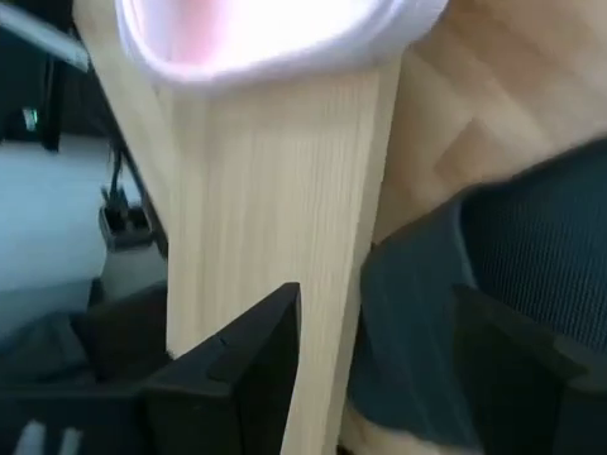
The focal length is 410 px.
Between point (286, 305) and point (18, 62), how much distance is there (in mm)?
867

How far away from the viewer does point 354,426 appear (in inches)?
9.81

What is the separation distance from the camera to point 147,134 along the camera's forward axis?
477 millimetres

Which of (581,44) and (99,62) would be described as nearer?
(581,44)

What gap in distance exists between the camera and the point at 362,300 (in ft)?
0.59

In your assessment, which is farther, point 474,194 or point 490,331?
point 474,194

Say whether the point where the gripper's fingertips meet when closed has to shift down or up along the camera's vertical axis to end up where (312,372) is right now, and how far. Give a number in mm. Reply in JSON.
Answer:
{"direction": "down", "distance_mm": 56}

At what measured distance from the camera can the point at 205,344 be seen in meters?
0.07

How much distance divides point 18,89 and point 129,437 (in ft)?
3.09

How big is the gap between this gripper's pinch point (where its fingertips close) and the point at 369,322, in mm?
70

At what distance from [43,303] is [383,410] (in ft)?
14.59

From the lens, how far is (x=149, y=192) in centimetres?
48.7

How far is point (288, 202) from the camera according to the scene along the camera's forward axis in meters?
0.22

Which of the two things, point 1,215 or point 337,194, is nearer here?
point 337,194

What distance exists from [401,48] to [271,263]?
13.2 cm

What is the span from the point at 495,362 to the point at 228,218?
0.690ft

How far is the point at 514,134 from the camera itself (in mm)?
166

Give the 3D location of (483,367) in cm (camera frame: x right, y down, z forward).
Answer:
(3.6, 2.8, 8.0)

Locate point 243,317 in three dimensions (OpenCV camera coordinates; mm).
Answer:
(-12, 18, 83)

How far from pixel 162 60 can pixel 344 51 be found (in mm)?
95

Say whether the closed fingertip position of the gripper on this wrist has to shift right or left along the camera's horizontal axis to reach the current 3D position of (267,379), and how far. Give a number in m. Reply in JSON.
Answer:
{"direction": "left", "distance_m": 0.026}

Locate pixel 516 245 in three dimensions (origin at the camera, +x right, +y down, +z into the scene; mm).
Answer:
(66, 6, 122)

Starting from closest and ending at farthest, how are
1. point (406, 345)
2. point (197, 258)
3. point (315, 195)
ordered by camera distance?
point (406, 345)
point (315, 195)
point (197, 258)

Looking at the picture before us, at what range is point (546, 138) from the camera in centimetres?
15.6

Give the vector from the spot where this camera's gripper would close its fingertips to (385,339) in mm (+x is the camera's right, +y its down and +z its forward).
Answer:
(13, 26, 56)

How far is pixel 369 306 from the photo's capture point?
0.566 ft

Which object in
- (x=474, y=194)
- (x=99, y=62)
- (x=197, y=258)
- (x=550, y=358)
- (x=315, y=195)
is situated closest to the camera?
(x=550, y=358)
